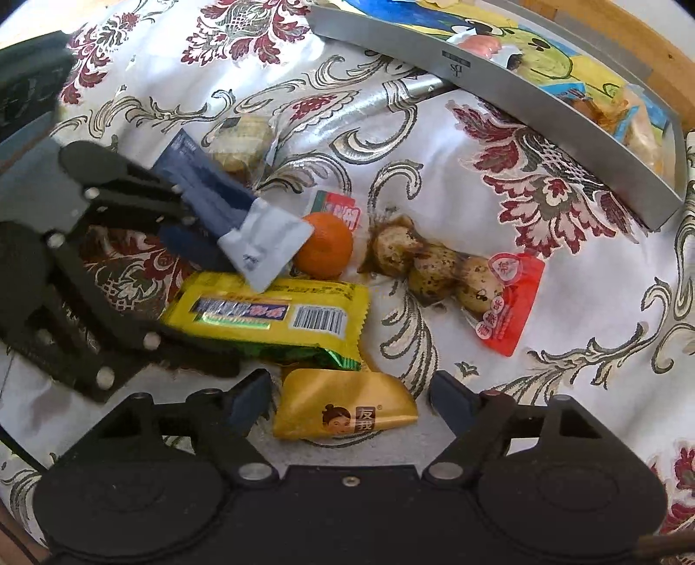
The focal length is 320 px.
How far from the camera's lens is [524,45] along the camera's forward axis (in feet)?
0.790

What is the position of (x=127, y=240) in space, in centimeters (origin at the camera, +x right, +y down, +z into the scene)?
(-16.3, -4.2, 19.3)

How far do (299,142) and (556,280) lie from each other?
0.588ft

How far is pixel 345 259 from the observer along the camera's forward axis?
17.6 cm

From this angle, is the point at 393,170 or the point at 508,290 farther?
the point at 393,170

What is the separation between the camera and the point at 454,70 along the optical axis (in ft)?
0.598

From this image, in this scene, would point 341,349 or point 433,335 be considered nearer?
point 341,349

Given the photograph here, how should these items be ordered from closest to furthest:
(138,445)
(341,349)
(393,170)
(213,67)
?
(138,445) → (341,349) → (393,170) → (213,67)

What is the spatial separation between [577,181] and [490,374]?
13.0 cm

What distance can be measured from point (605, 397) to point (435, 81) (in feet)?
0.802

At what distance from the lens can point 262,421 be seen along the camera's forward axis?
134 millimetres

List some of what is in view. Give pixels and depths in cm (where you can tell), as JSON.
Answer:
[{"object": "small red-and-green candy", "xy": [341, 208]}, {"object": "yellow snack bar", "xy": [269, 314], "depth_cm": 15.1}, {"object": "mandarin", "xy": [326, 250], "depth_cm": 17.2}, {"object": "gold packet", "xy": [342, 411], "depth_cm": 13.1}, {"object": "grey tray", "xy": [499, 87], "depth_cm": 16.7}]

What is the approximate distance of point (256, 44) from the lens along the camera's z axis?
24.1cm

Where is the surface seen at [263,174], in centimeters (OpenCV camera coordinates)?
(-5.9, -8.4, 20.3)

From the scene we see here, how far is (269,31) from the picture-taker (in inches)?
9.45

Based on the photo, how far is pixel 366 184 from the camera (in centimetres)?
19.2

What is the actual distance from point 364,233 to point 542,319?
116 mm

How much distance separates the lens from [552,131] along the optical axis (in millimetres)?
161
